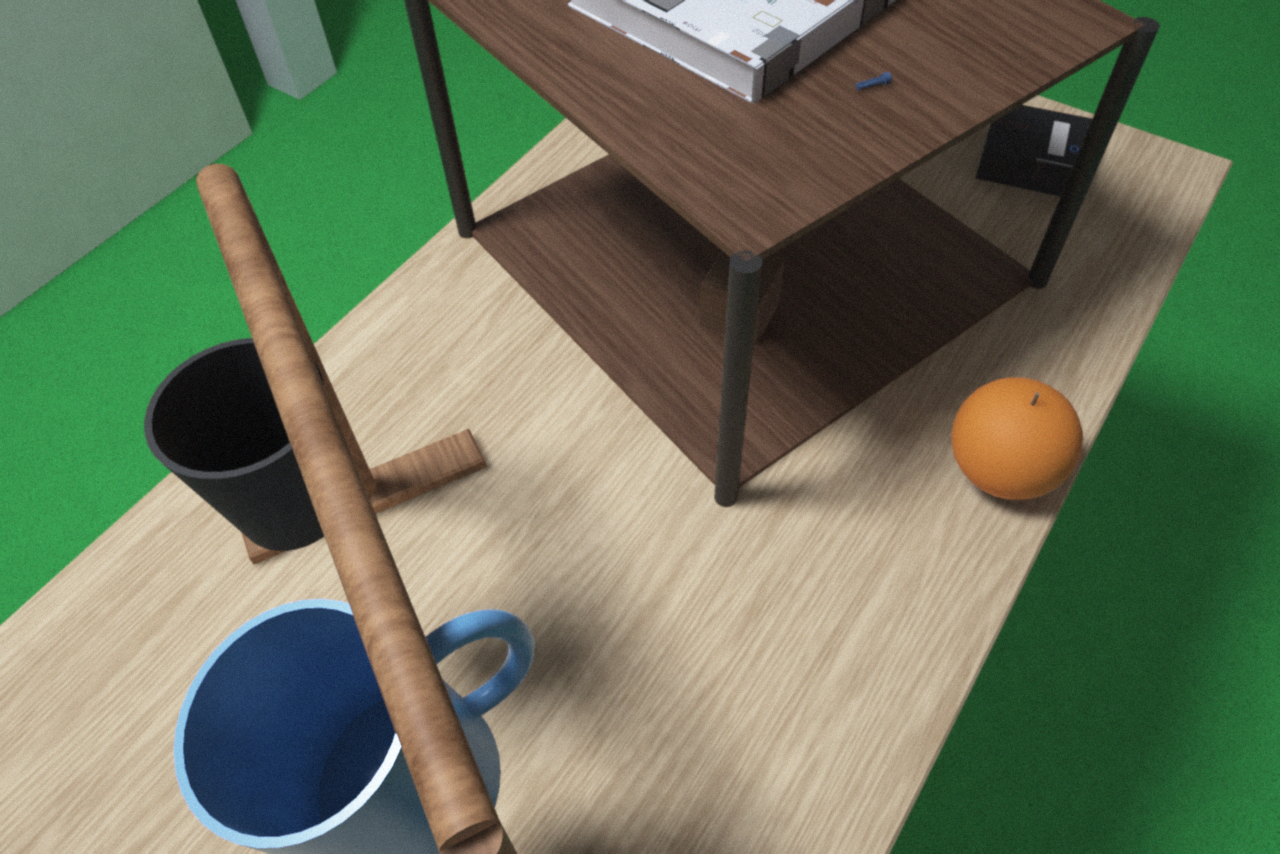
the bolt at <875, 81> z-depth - 21.8 inches.
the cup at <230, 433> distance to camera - 17.3 inches.
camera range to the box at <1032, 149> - 31.7 inches.
